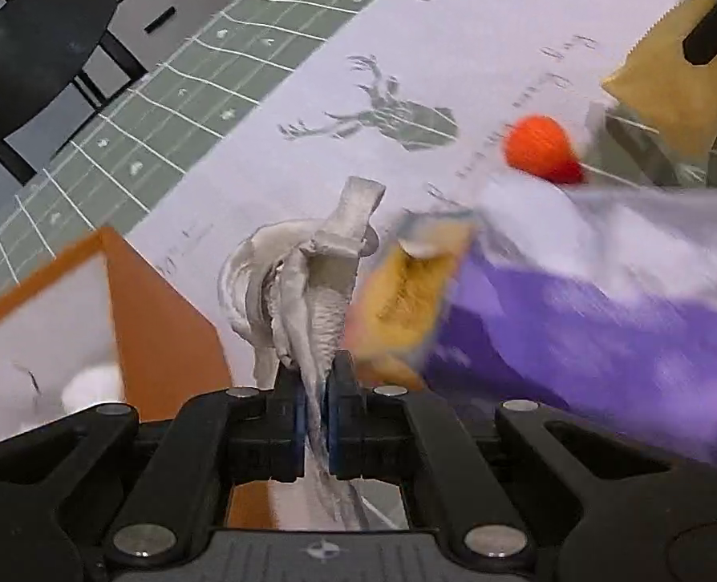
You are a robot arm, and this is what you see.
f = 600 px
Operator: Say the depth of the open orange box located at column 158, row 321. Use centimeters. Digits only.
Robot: 30.6
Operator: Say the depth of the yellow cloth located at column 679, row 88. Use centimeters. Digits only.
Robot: 26.0
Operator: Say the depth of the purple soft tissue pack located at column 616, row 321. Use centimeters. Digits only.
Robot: 20.9
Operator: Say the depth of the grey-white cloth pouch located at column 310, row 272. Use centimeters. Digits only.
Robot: 14.4
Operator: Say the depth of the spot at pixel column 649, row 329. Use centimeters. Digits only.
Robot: 20.3
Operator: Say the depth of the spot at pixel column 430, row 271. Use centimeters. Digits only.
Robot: 29.9
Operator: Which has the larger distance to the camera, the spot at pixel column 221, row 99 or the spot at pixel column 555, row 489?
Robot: spot at pixel column 221, row 99
